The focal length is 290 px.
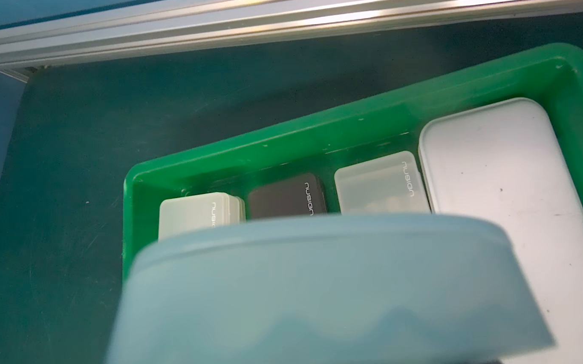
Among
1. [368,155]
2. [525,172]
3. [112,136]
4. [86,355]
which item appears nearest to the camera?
[525,172]

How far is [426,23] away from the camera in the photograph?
0.238m

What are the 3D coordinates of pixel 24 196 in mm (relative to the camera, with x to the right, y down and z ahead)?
(-376, 19, 428)

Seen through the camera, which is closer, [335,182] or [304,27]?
[335,182]

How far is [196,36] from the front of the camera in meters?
0.302

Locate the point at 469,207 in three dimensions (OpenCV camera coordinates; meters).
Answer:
(0.129, 0.017, 0.200)

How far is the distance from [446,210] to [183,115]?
0.996 feet

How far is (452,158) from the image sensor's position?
0.209 metres

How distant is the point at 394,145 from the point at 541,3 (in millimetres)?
138

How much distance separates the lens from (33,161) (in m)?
0.436

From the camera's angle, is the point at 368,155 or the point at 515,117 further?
the point at 368,155

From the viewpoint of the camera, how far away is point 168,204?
27.0 cm

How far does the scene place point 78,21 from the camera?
34.1cm

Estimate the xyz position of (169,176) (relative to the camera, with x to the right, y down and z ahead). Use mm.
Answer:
(-116, -5, 283)

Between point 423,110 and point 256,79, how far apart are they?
0.621ft

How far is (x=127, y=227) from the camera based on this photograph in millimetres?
265

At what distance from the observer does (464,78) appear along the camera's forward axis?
0.197 m

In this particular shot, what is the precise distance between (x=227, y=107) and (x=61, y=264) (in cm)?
27.9

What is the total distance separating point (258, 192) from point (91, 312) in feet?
0.825

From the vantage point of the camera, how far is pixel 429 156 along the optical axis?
21.5cm

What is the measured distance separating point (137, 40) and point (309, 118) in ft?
0.755

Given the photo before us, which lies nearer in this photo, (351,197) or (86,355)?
(351,197)

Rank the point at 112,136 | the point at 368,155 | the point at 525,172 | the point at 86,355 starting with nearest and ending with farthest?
the point at 525,172, the point at 368,155, the point at 86,355, the point at 112,136
